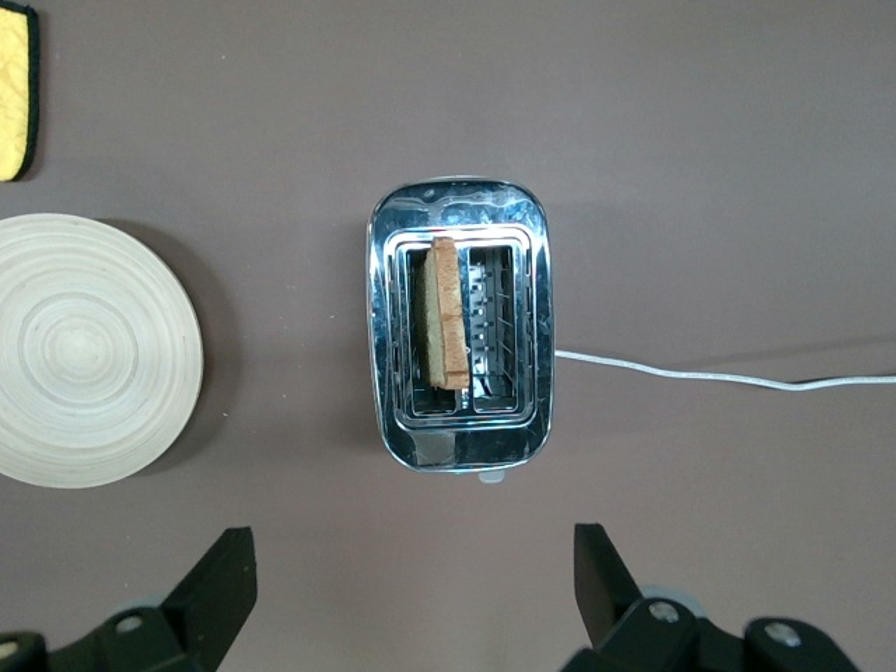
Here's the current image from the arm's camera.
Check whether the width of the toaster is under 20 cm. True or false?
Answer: True
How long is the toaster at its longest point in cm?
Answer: 24.7
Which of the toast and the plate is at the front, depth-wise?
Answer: toast
